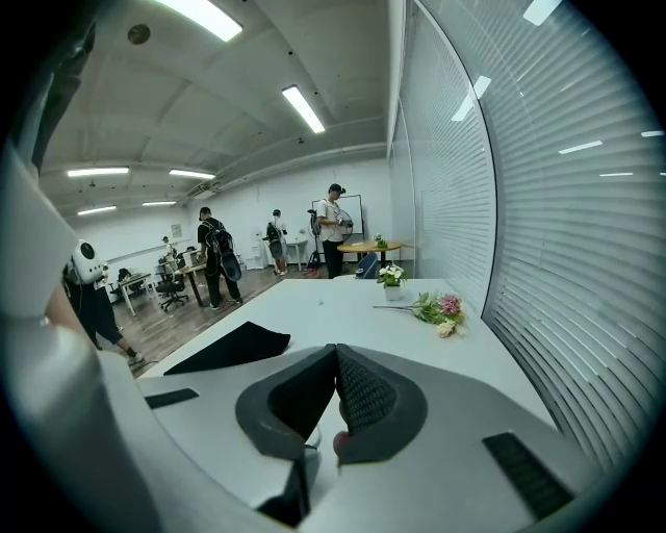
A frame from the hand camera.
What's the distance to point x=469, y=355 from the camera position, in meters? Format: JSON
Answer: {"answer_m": 0.293}
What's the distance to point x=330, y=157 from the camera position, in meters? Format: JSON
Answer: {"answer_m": 3.221}
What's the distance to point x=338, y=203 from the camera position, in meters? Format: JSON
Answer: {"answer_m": 3.563}
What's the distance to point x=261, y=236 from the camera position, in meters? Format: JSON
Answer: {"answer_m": 4.487}
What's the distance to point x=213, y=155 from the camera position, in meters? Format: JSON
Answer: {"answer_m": 2.994}
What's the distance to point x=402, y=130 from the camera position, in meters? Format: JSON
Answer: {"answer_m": 1.351}
